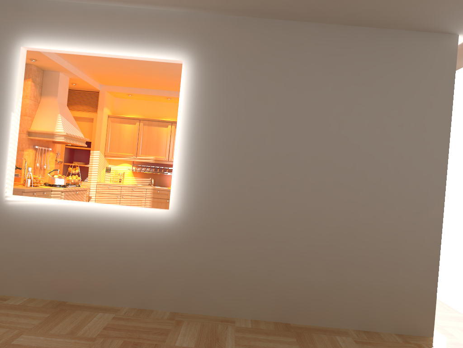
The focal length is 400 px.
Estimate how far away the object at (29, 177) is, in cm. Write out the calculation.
Edges: (30, 167), (28, 187)
True size ≈ 26.8 cm
Size in the image = √((30 - 28)² + (187 - 167)²) = 20 px
Depth = focal length × true size / size in the image = 400 × 26.8 / 20 = 536.0 cm
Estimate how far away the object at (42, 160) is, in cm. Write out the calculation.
Edges: (43, 147), (41, 168)
True size ≈ 32.9 cm
Size in the image = √((43 - 41)² + (168 - 147)²) = 21 px
Depth = focal length × true size / size in the image = 400 × 32.9 / 21 = 626.7 cm
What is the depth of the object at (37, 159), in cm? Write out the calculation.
Edges: (38, 147), (37, 168)
True size ≈ 31.4 cm
Size in the image = √((38 - 37)² + (168 - 147)²) = 21 px
Depth = focal length × true size / size in the image = 400 × 31.4 / 21 = 598.1 cm
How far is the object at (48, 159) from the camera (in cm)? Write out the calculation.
Edges: (50, 148), (48, 169)
True size ≈ 33.7 cm
Size in the image = √((50 - 48)² + (169 - 148)²) = 21 px
Depth = focal length × true size / size in the image = 400 × 33.7 / 21 = 641.9 cm
